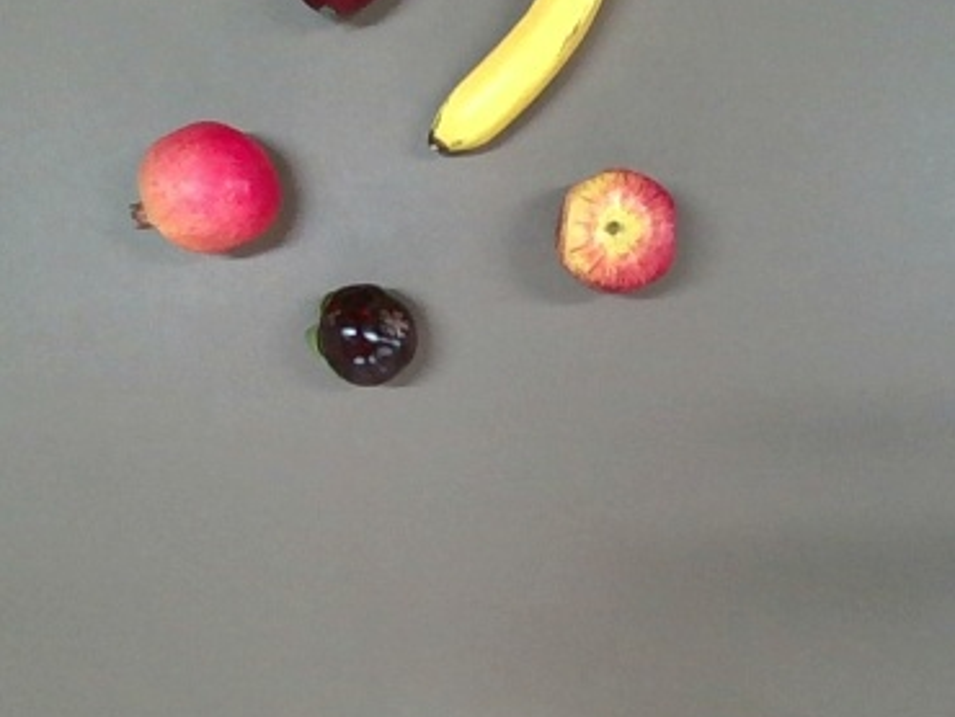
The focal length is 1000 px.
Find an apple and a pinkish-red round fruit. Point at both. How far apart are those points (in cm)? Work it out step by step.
Apple: pixel (613, 238), depth ≈ 55.7 cm
Pinkish-red round fruit: pixel (212, 192), depth ≈ 56.8 cm
Offset in the image plane ≈ 22.8 cm
Depth offset = 56.8 - 55.7 = 1.1 cm
Total distance = √(offset in the image plane² + depth offset²) = √(22.8² + 1.1²) = 22.8 cm
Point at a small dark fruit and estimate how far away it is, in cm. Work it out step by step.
Location: (367, 328)
Edge pixels: (366, 284), (366, 385)
Span in the image = 385 - 284 = 101 px
Actual span ≈ 5.9 cm
Distance from the camera = focal length × actual span / span in the image = 1000 × 5.9 / 101 = 58.4 cm
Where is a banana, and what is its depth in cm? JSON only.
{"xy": [486, 101], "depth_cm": 57.8}
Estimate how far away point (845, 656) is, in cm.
64.4
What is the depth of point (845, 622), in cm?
64.1
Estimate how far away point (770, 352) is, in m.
0.622
